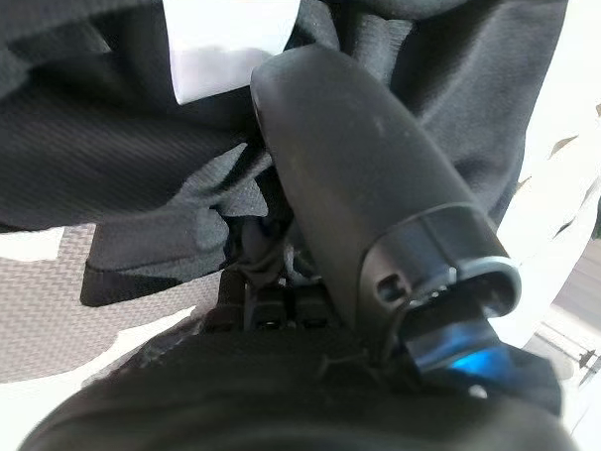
Q: Depth estimate for pixel (418, 36), please.
A: 116 mm
Q: Camera distance of pixel (354, 9)?
A: 101 mm
Q: What depth would a depth sensor at the camera report for pixel (468, 37)?
A: 110 mm
Q: Quick one: depth of pixel (408, 98)?
A: 120 mm
Q: Estimate the real-world distance between pixel (468, 37) and pixel (354, 9).
A: 43 mm
Q: If you measured straight from pixel (440, 51) to pixel (447, 80) with a ruler, what would you get?
A: 11 mm
Q: What's the camera's distance to pixel (440, 51)?
A: 114 mm
